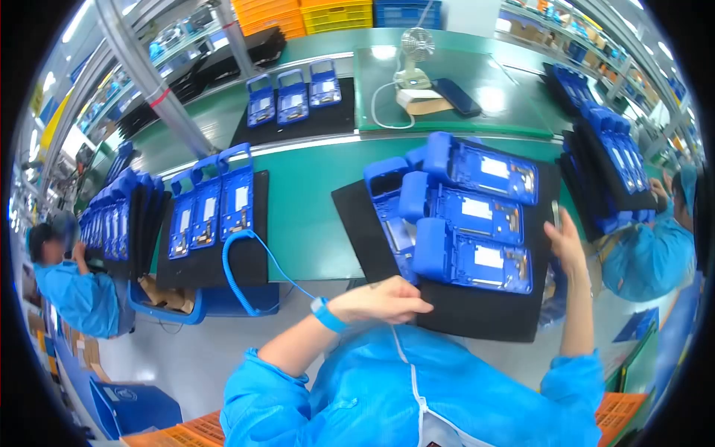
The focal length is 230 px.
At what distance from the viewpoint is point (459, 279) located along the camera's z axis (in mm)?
297

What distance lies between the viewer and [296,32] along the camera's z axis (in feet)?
3.782

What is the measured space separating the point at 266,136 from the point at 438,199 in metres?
0.445

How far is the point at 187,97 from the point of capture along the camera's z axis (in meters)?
0.750

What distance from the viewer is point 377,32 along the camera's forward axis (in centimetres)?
145.4

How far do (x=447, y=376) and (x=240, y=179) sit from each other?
550 millimetres

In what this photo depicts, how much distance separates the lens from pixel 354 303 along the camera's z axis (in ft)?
0.898

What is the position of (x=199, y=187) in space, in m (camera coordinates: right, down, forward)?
(-0.401, -0.080, 0.456)

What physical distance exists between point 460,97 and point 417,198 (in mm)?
382

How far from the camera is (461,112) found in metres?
0.493

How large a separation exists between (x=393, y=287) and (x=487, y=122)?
495 millimetres

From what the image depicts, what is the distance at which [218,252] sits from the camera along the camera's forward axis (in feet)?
1.348

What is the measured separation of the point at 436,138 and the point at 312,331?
34.6 centimetres

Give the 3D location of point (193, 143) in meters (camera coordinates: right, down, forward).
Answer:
(-0.427, -0.192, 0.437)

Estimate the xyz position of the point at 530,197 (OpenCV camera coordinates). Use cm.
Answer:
(30.6, -4.0, 33.4)

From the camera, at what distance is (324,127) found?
52.1 cm

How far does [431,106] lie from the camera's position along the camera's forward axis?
1.689ft

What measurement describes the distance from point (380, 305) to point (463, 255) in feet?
0.496
